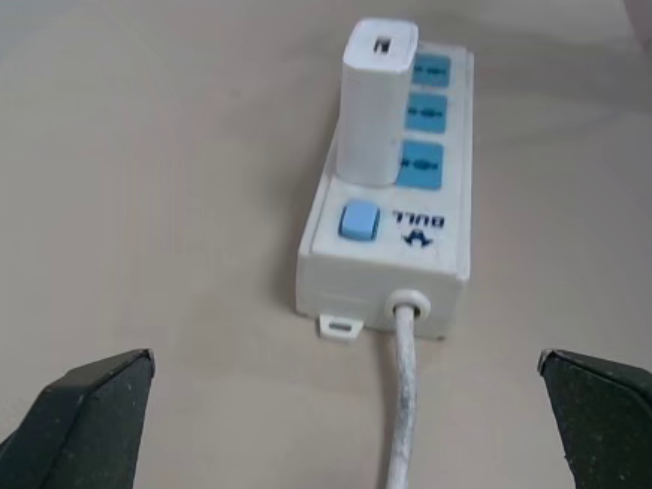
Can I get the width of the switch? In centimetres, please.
1.2 centimeters
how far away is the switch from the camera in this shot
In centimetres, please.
19.5 centimeters
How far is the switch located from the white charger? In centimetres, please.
4.4 centimeters
